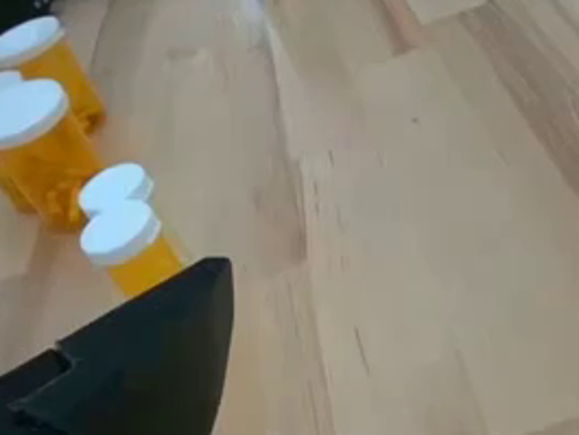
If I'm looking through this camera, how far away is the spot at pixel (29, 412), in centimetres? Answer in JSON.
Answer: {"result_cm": 6.5}
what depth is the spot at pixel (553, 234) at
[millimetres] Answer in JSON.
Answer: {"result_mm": 258}
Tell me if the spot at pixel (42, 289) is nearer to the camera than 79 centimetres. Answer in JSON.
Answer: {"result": true}
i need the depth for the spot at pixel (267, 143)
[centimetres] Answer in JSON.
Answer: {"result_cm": 37.4}
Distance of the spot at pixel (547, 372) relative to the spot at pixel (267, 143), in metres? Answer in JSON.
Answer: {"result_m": 0.200}
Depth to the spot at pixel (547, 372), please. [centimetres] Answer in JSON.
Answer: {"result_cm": 21.9}
